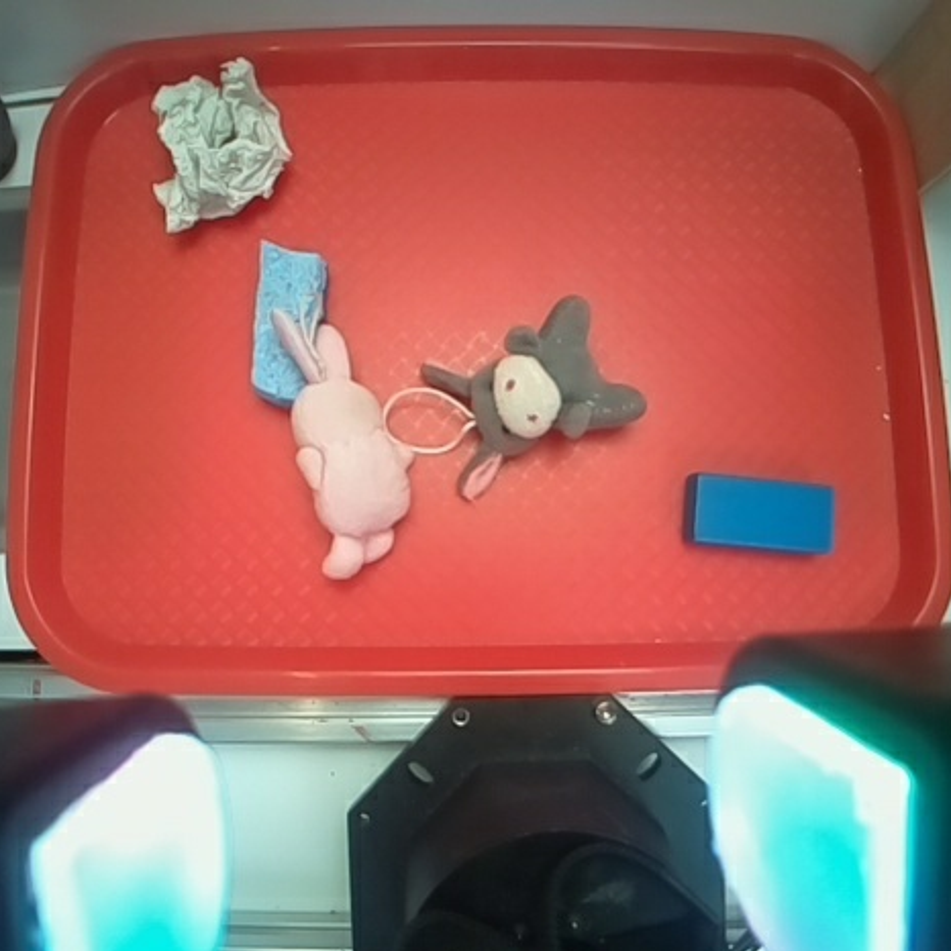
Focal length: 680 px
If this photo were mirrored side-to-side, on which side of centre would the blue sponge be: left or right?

right

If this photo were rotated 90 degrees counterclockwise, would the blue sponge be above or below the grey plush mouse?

below

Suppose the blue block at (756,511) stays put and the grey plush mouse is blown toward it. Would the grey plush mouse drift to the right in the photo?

yes

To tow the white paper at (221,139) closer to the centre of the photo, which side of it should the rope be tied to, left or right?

right

